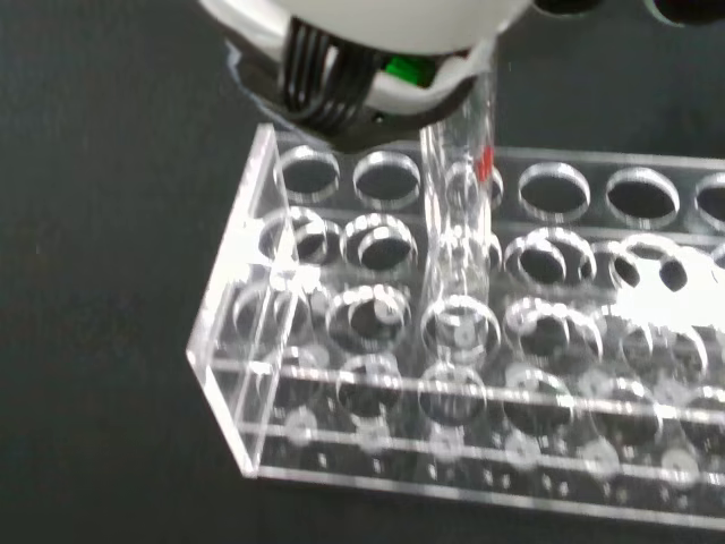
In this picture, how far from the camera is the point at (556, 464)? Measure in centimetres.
22.1 centimetres
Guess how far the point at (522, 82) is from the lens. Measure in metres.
0.337 metres
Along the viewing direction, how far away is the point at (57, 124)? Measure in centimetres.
33.0 centimetres
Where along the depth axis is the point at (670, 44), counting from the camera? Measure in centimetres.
35.0 centimetres
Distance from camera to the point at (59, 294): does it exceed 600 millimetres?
no
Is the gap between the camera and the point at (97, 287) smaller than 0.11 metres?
no
